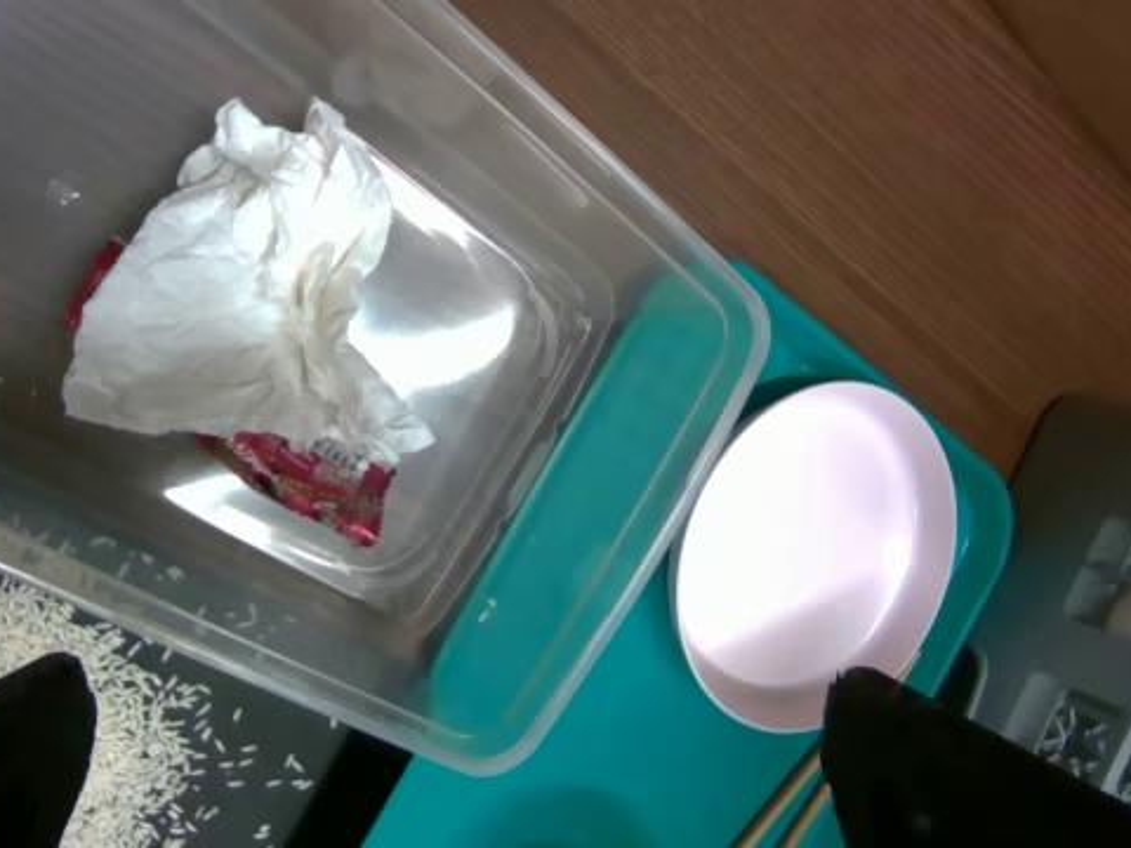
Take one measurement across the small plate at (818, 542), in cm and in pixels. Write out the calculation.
Actual span ≈ 18.4 cm
Edge pixels: (737, 716), (896, 398)
Span in pixels = √((896 − 737)² + (716 − 398)²) = 356 px
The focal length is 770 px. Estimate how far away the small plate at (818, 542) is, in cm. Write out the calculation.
Depth = focal length × actual span / span in pixels = 770 × 18.4 / 356 = 39.8 cm
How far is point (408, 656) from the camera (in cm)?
33.9
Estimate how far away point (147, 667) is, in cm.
30.6
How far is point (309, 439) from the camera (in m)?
0.273
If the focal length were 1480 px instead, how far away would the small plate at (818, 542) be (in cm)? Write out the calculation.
Depth = focal length × actual span / span in pixels = 1480 × 18.4 / 356 = 76.5 cm
